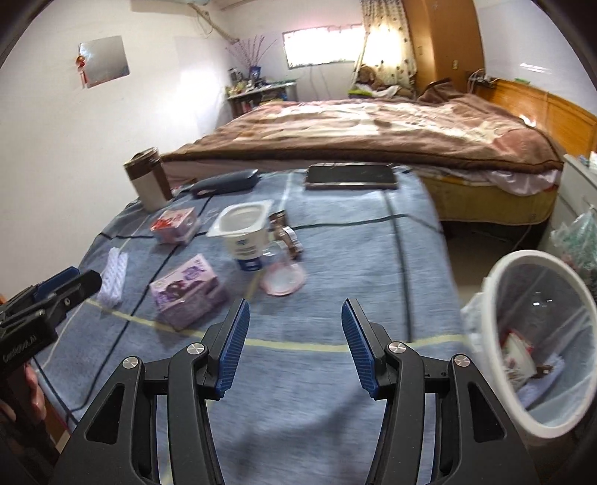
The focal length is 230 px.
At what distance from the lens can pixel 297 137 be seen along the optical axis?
0.803 meters

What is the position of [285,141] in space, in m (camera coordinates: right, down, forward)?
(-0.024, -0.369, 0.738)

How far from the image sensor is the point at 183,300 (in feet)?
0.643

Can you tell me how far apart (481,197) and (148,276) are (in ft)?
2.960

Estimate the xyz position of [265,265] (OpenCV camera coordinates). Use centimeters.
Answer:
(-2.9, 1.9, 24.9)

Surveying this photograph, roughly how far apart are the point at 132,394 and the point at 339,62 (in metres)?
2.946

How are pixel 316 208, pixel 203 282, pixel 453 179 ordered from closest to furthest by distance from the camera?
1. pixel 203 282
2. pixel 316 208
3. pixel 453 179

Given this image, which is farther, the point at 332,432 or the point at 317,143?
the point at 317,143

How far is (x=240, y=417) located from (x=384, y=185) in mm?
355

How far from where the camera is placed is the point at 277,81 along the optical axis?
7.376 feet

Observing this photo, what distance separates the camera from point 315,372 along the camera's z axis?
0.157 meters

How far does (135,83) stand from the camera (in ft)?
3.334

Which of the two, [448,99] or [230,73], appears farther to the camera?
[230,73]

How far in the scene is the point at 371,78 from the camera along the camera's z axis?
6.168 ft

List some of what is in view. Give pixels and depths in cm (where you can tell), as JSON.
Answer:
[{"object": "white wrapper", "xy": [114, 276], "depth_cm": 26.2}, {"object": "empty white yogurt cup", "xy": [244, 235], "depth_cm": 22.4}, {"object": "red carton", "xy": [175, 223], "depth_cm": 30.9}, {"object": "dark tablet", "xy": [351, 175], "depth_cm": 36.9}, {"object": "white trash bin", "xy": [538, 347]}, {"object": "peeled foil lid", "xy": [283, 279], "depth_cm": 23.7}]

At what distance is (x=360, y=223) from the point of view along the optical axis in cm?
27.6

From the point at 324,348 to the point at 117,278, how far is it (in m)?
0.299

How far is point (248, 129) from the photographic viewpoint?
1.065 meters
